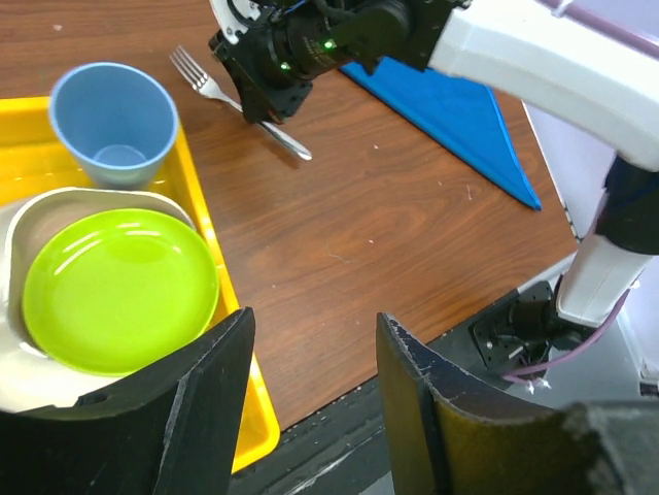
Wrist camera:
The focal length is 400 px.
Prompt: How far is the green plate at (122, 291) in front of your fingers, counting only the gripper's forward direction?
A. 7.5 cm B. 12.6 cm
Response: B.

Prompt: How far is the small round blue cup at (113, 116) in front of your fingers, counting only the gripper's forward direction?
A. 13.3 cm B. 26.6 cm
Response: B.

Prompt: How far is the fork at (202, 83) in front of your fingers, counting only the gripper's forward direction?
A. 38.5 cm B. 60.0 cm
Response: A.

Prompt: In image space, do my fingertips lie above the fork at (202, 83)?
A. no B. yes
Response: A.

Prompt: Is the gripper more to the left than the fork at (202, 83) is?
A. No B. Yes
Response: A.

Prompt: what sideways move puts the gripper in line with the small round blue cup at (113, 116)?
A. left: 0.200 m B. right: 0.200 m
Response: A.

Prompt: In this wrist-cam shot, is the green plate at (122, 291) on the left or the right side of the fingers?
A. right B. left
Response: B.

